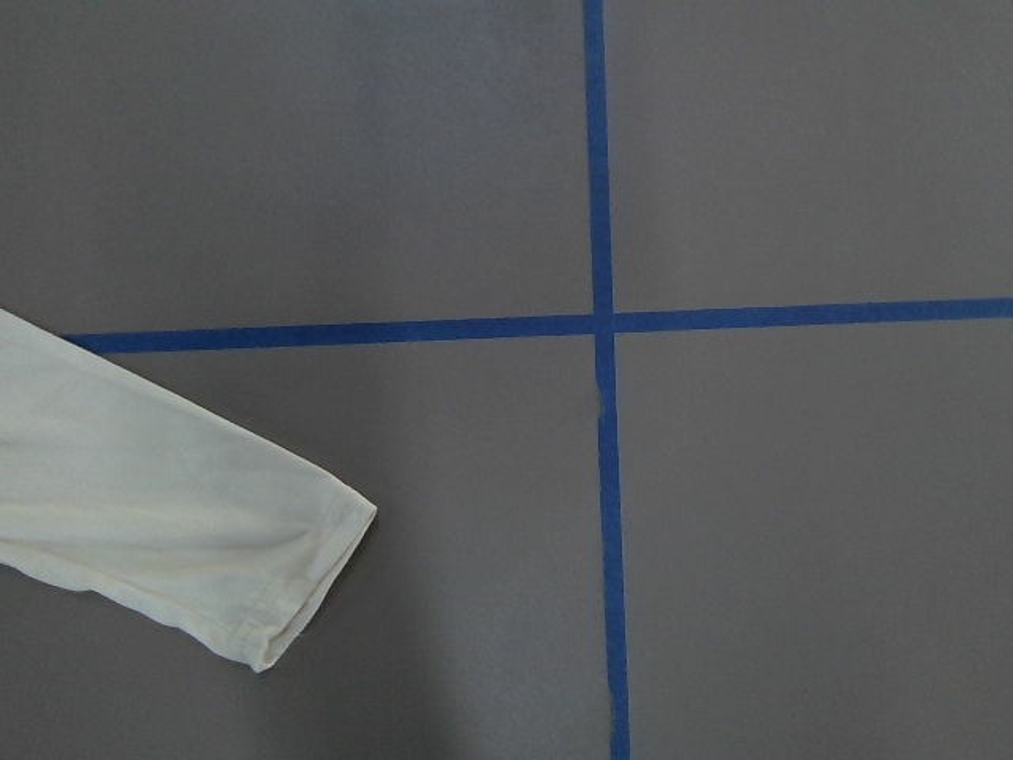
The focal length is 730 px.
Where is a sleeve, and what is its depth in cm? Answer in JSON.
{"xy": [143, 493], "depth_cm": 35.1}
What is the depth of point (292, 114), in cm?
35.5
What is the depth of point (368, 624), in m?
0.357
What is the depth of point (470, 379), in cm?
35.8
